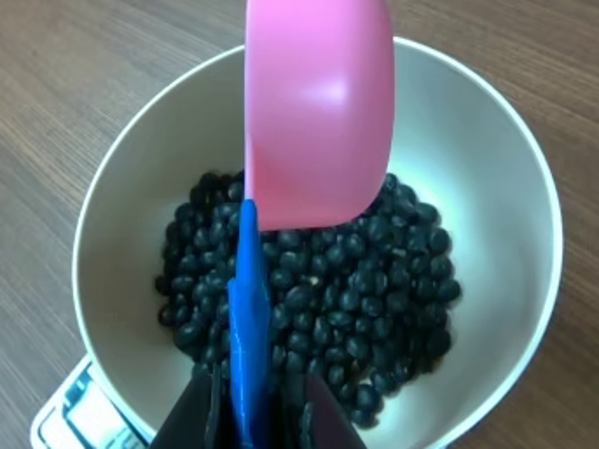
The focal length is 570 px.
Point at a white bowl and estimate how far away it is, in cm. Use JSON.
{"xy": [467, 154], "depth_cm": 22.1}
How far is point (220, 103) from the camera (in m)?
0.249
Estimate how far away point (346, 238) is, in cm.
23.3
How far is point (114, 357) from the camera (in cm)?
19.7
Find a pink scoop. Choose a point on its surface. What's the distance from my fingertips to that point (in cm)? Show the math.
Where the fingertips would meet: pixel (260, 402), depth ≈ 9.5 cm
Pink scoop: pixel (320, 58), depth ≈ 12.9 cm
Forward = object depth - fingertip depth = 12.9 - 9.5 = 3.4 cm
Right of the fingertips ≈ 1.4 cm
Down from the fingertips ≈ -6.6 cm
Total distance = √(forward² + right² + down²) = √(3.4² + 1.4² + (-6.6)²) = 7.6 cm
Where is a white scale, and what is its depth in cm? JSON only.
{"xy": [86, 442], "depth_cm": 26.4}
